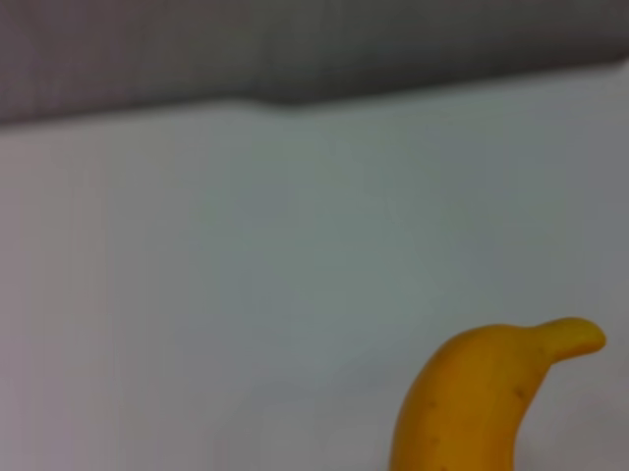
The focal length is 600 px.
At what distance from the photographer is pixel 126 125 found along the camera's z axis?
313 millimetres

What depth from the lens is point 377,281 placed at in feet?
0.894

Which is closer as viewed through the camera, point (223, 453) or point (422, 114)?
point (223, 453)

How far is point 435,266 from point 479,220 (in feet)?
0.117

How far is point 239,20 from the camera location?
0.286 metres

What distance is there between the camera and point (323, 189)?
0.298 meters

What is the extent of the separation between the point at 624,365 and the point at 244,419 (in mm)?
162

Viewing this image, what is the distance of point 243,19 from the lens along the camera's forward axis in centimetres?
28.6

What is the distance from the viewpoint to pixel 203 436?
0.233 metres

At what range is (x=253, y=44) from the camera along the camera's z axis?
0.980ft

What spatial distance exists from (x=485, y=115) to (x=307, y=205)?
11.6cm

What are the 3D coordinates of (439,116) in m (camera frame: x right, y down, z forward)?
(0.072, -0.067, 0.327)

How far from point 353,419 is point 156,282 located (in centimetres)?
10.5

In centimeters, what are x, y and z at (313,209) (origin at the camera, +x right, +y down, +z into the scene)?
(0.2, -1.4, 29.2)

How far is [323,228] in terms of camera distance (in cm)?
28.6

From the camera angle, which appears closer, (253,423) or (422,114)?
(253,423)

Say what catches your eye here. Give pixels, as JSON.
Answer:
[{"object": "banana", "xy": [472, 393]}]
